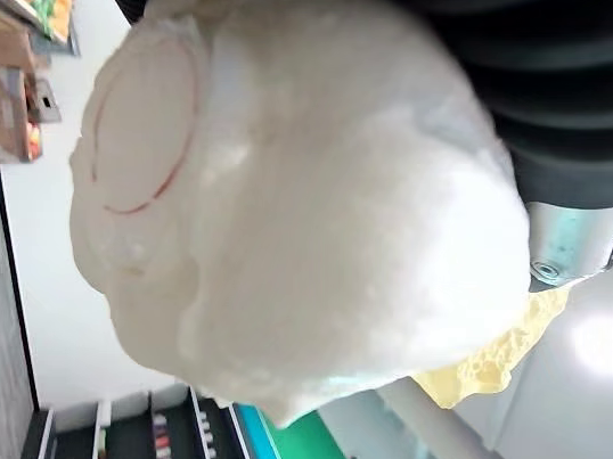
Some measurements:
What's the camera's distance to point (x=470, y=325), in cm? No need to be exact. It's roughly 7 cm from the lens.
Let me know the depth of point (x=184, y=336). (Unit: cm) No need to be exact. The depth is 10 cm.
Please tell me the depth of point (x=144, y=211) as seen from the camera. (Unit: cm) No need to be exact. Somewhere near 10 cm.
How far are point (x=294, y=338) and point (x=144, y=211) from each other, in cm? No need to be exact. I'd say 6 cm.
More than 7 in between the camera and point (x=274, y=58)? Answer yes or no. No
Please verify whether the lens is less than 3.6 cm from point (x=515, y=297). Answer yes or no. No
